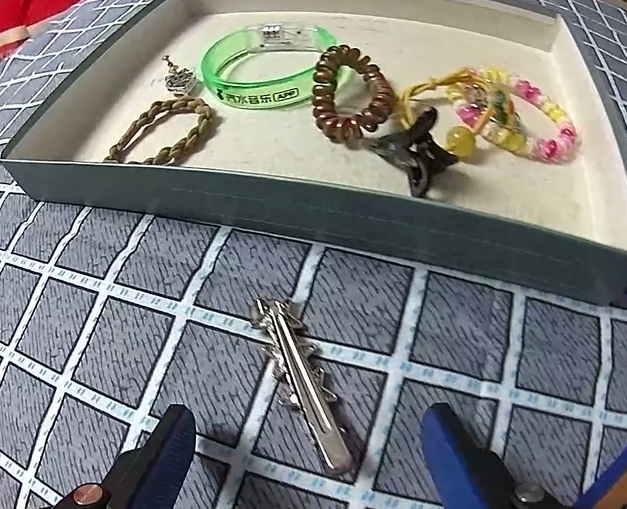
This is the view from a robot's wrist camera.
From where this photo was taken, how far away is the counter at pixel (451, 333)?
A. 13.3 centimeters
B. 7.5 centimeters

A. 13.3 centimeters

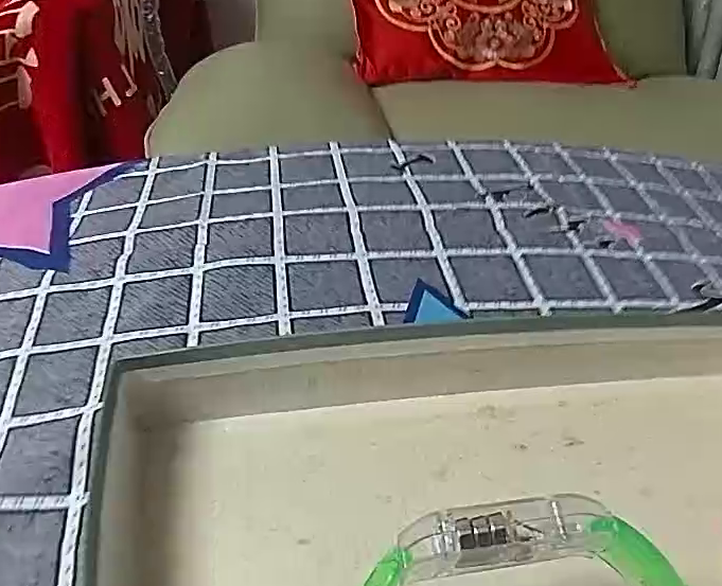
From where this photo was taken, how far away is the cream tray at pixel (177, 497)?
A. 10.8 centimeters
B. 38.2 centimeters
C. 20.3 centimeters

C. 20.3 centimeters

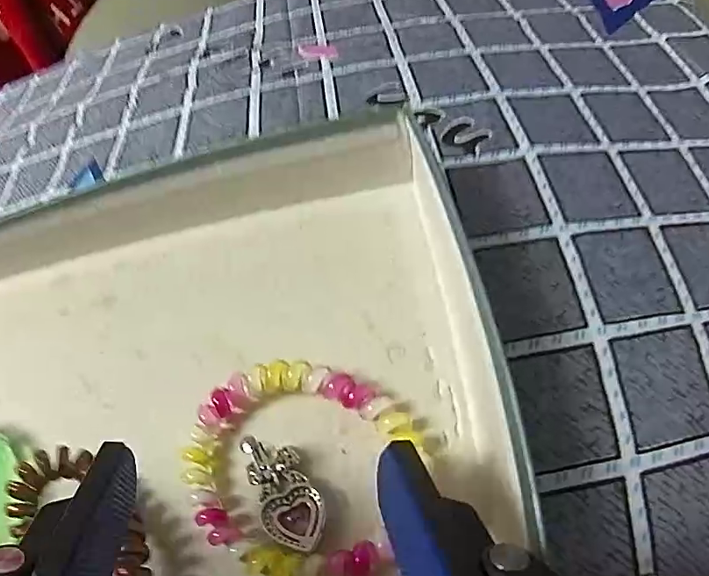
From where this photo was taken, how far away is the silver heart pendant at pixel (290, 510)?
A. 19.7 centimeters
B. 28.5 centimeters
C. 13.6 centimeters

C. 13.6 centimeters

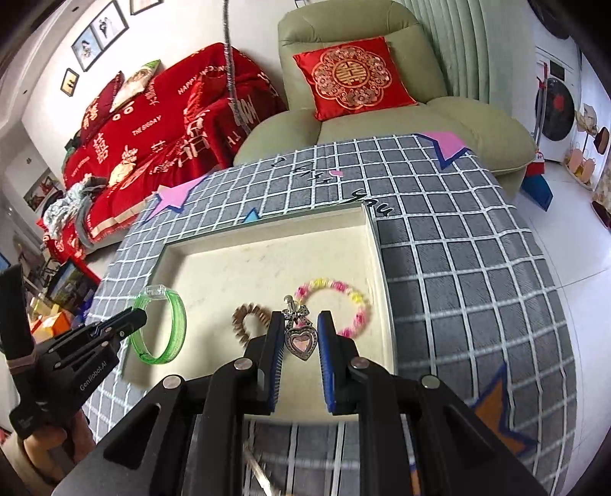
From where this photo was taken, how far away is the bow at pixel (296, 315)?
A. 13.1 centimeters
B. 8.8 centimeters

A. 13.1 centimeters

